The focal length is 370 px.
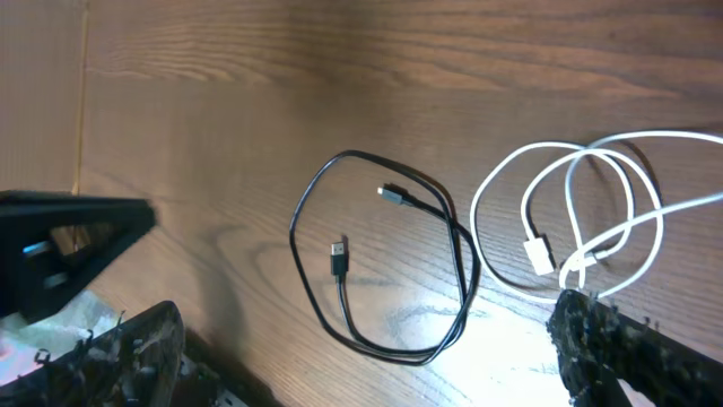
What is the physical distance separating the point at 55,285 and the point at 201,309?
34.8cm

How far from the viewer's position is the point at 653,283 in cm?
23.4

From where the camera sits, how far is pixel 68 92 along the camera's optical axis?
0.75m

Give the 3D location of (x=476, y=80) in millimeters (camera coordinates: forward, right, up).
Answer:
(296, 96, 98)

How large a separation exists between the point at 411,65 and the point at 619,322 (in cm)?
29.3

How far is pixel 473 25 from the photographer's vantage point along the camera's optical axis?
0.971ft

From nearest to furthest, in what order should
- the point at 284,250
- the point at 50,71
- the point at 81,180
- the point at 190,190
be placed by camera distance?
the point at 284,250 < the point at 190,190 < the point at 50,71 < the point at 81,180

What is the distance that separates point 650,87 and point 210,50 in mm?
496

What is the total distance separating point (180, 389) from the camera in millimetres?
460

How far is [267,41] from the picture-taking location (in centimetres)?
43.7

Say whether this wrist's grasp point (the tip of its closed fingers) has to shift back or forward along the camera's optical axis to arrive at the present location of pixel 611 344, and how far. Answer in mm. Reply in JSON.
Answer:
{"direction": "back", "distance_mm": 23}

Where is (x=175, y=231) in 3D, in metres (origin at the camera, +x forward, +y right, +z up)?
(0.567, -0.284, -0.046)

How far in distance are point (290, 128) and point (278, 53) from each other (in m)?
0.09

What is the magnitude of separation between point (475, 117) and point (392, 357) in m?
0.23

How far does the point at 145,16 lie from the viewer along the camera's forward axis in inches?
23.99

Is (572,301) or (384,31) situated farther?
(384,31)

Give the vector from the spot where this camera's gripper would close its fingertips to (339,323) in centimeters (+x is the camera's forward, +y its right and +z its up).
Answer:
(29.1, -1.9, -9.4)

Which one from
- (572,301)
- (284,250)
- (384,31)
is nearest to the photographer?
(572,301)

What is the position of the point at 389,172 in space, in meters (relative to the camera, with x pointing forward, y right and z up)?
(0.345, 0.029, 0.027)

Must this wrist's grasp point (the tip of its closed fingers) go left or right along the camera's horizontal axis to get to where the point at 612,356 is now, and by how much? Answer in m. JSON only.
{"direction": "right", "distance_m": 0.051}

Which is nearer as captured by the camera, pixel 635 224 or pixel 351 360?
pixel 635 224

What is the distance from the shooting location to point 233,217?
0.48 meters

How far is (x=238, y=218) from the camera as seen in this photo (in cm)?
47.6

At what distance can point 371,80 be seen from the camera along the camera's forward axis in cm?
35.4

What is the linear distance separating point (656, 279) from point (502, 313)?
4.08 inches

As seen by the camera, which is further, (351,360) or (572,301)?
(351,360)

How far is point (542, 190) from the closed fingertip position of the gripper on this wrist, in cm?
22.7
